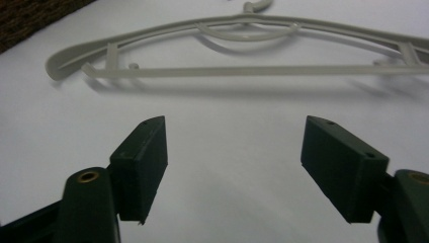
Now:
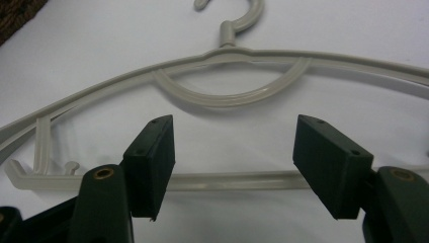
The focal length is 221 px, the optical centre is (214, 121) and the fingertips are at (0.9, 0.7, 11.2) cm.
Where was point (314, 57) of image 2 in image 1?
[304, 22]
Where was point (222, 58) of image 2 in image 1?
[244, 20]
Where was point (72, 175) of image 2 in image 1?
[135, 69]
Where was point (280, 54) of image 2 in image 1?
[283, 18]
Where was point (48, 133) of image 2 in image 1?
[116, 51]
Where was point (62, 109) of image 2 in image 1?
[126, 40]
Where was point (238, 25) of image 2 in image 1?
[256, 5]
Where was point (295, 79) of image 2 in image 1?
[292, 32]
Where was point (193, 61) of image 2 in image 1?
[224, 19]
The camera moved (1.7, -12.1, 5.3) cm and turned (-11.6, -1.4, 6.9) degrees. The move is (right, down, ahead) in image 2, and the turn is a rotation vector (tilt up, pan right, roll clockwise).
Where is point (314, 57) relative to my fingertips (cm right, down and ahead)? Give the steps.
Same point in image 1: (304, 22)
Lens distortion: small
Without the rotation = (304, 22) rotated by (11.6, 1.4, -6.9) degrees = (305, -52)
Shift in y = -52 - 57 = -109 px
Pixels from centre = -52 - 121 = -173 px
Depth = (focal length · move down - pixels from centre · move ahead) / shift = (221 · (-12.1) - (-173) · 5.3) / (-109) = (-2674.1 - (-916.9)) / (-109) = -1757.2 / (-109) = 16.1 cm
Right of the camera = (x - centre x) · depth / focal length = (314 - 214) · 16.1 / 221 = 7.3 cm
Down from the camera = (y - centre y) · depth / focal length = (57 - 121) · 16.1 / 221 = -4.7 cm
Offset = (right, down, depth) - fingertips = (7.3, -4.7, 16.1) - (0.9, 0.7, 11.2) = (6.4, -5.4, 4.9) cm
Between the fingers? no
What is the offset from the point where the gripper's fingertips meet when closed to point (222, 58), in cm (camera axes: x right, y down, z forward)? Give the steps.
Same point in image 1: (244, 20)
Lens distortion: small
Without the rotation = (244, 20) rotated by (11.6, 1.4, -6.9) degrees = (237, -45)
Shift in y = -45 - 58 = -103 px
Pixels from centre = -45 - 121 = -166 px
Depth = (focal length · move down - pixels from centre · move ahead) / shift = (221 · (-12.1) - (-166) · 5.3) / (-103) = (-2674.1 - (-879.8)) / (-103) = -1794.3 / (-103) = 17.4 cm
Right of the camera = (x - centre x) · depth / focal length = (222 - 214) · 17.4 / 221 = 0.6 cm
Down from the camera = (y - centre y) · depth / focal length = (58 - 121) · 17.4 / 221 = -5.0 cm
Offset = (right, down, depth) - fingertips = (0.6, -5.0, 17.4) - (0.9, 0.7, 11.2) = (-0.3, -5.7, 6.2) cm
Between the fingers? no
